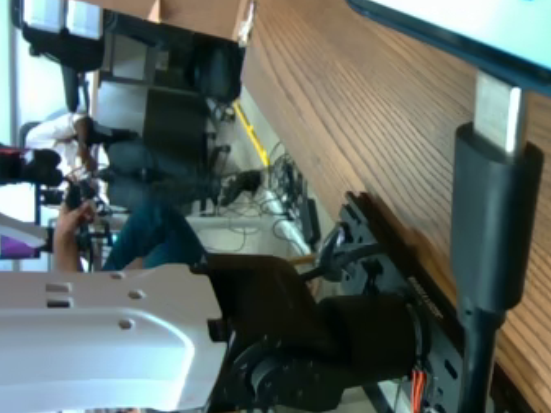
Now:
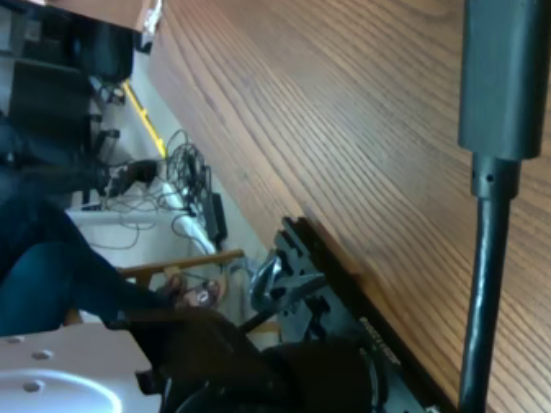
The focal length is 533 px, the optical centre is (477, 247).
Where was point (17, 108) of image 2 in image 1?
[149, 130]
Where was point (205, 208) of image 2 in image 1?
[301, 212]
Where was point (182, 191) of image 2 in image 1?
[281, 198]
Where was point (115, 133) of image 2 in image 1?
[226, 148]
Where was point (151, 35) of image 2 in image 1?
[244, 43]
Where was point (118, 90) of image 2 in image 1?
[229, 109]
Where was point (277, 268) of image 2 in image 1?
[340, 238]
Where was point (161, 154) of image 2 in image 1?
[264, 164]
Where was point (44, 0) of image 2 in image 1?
[159, 19]
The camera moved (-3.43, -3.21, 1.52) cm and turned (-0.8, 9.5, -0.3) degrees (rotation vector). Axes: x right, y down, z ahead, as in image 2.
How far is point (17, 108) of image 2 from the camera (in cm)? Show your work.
Same point in image 1: (149, 130)
Lens distortion: too large to triangulate
Estimated depth ~ 295.1 cm
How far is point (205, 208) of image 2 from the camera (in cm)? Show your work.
Same point in image 1: (301, 212)
Lens distortion: small
Corrected for the turn = (301, 212) rotated by (0.8, -9.5, 0.3) degrees = (196, 200)
Disparity in x = 196 - 205 = -9 px, too small to triangulate
Estimated depth ~ 235.0 cm
